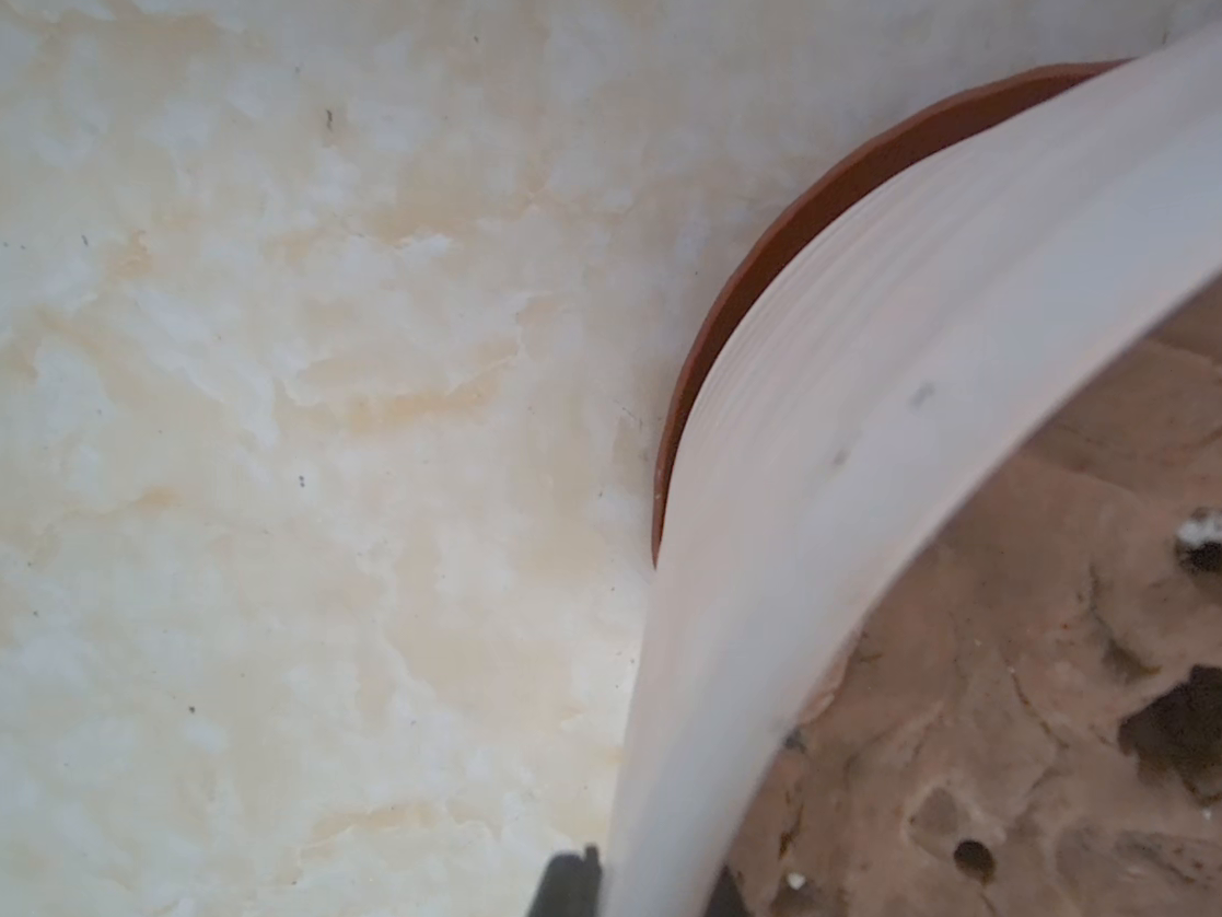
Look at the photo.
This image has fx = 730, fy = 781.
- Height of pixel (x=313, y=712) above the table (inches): 0.0
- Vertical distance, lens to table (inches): 8.3
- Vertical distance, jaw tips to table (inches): 5.3
